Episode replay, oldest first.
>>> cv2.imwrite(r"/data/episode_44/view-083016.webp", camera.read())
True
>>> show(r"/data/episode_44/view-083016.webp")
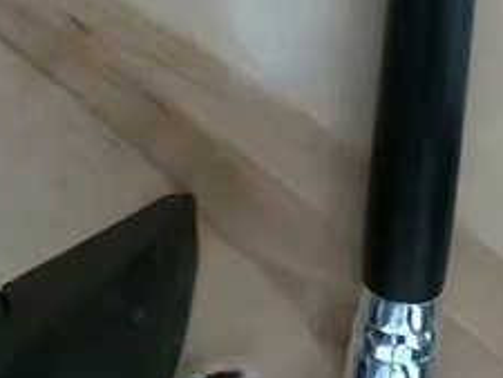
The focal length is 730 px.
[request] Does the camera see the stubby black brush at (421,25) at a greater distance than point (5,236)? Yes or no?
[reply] no
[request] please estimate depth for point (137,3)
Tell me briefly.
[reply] Its depth is about 106 mm.
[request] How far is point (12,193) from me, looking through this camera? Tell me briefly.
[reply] Point (12,193) sits about 121 mm away.
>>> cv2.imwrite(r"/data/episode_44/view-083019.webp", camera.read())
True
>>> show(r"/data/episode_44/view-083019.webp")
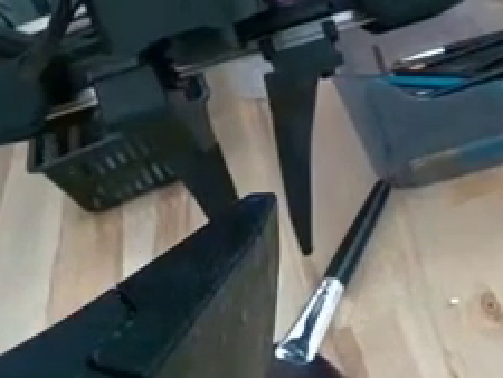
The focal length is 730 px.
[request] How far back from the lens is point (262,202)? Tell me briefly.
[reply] That's 106 mm.
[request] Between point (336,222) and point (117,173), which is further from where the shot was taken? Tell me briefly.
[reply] That's point (117,173).
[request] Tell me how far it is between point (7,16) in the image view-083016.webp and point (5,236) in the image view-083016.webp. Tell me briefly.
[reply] Straight line: 35 mm.
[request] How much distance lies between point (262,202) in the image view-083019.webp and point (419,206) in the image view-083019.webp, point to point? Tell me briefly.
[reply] I get 289 mm.
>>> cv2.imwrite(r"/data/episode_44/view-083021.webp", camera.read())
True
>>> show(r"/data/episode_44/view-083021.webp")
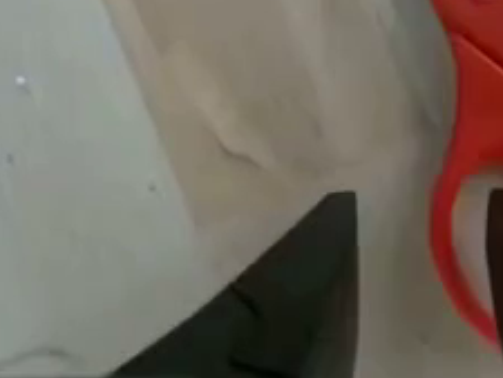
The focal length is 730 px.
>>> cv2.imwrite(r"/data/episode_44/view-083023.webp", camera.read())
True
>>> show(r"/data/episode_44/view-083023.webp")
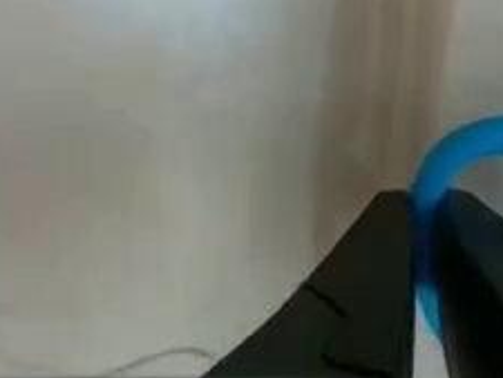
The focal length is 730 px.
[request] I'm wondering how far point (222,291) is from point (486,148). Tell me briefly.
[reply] roughly 54 mm
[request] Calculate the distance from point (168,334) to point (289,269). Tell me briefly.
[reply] About 25 mm, straight-line.
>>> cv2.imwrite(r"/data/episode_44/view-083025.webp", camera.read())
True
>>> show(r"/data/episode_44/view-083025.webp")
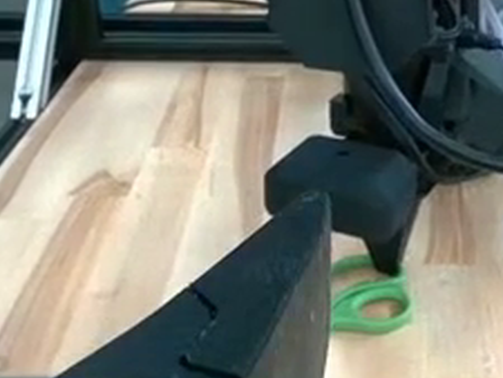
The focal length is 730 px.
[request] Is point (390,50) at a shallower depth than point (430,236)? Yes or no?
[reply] yes
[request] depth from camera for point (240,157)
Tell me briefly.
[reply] It's about 533 mm away.
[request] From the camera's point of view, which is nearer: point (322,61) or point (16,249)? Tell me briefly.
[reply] Point (322,61) is nearer.
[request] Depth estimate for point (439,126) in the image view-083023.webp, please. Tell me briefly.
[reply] That's 122 mm.
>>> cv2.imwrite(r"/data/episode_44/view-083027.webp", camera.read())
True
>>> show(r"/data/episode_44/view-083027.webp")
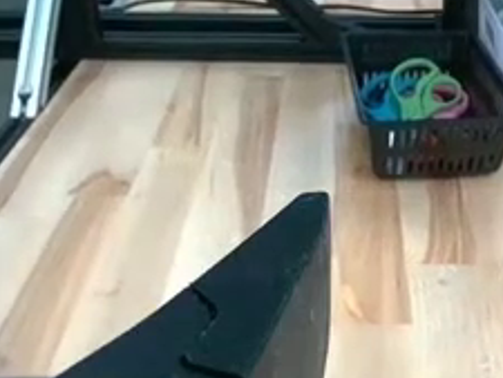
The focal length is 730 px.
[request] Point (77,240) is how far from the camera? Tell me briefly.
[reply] About 462 mm.
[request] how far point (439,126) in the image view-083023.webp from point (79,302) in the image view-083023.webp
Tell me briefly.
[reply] Just about 70 mm.
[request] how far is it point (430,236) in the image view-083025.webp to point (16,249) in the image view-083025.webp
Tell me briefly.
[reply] Close to 244 mm.
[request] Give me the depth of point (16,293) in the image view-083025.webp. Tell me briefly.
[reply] Point (16,293) in the image view-083025.webp sits about 426 mm away.
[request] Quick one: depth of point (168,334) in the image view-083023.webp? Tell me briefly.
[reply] I'd estimate 137 mm.
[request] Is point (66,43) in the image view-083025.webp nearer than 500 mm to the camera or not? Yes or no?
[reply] no
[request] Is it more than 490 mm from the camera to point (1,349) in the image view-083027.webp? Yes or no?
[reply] no
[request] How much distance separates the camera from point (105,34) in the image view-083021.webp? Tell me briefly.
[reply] About 133 mm from the camera.
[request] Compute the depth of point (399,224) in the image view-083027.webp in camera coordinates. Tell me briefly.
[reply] Roughly 454 mm from the viewpoint.
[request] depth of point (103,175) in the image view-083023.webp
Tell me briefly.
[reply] I'd say 130 mm.
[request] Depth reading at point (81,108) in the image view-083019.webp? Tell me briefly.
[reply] Estimated at 287 mm.
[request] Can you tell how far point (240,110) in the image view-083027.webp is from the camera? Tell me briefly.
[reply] Looks like 594 mm.
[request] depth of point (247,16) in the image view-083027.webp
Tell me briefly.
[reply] About 711 mm from the camera.
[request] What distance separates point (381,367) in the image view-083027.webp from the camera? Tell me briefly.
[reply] Roughly 362 mm.
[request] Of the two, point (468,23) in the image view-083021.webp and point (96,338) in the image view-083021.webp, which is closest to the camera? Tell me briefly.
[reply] I'd say point (468,23) in the image view-083021.webp.
